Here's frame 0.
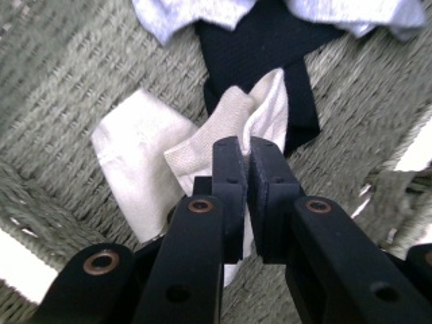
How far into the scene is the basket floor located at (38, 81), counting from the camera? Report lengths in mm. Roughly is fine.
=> 220 millimeters.
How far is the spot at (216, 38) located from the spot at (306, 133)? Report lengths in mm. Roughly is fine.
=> 91 millimeters.
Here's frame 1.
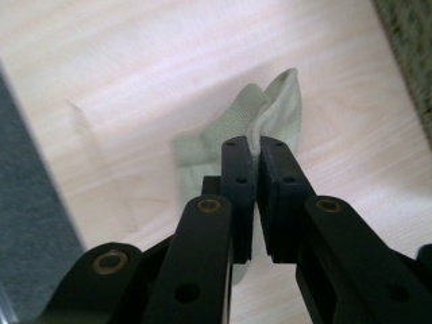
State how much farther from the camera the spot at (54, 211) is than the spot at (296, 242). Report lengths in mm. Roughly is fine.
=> 764 millimeters.
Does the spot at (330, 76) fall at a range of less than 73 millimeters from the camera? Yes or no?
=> No.
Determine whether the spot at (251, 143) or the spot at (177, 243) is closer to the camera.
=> The spot at (177, 243).
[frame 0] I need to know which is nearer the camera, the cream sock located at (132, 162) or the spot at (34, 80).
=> The cream sock located at (132, 162).
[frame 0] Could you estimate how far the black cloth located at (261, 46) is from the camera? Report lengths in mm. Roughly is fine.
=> 201 millimeters.
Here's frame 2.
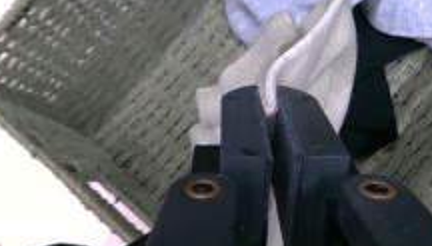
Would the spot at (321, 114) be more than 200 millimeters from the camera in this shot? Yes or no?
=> No.
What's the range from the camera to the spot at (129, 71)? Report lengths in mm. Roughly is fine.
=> 365 millimeters.
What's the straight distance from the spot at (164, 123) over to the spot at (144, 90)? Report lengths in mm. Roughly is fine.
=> 32 millimeters.
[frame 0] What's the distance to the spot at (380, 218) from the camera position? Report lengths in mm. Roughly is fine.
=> 126 millimeters.
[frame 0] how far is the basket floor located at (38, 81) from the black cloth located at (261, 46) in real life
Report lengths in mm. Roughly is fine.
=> 166 millimeters.
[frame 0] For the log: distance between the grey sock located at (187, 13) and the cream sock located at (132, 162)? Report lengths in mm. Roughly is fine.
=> 106 millimeters.
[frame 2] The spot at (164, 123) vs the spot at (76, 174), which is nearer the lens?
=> The spot at (76, 174).
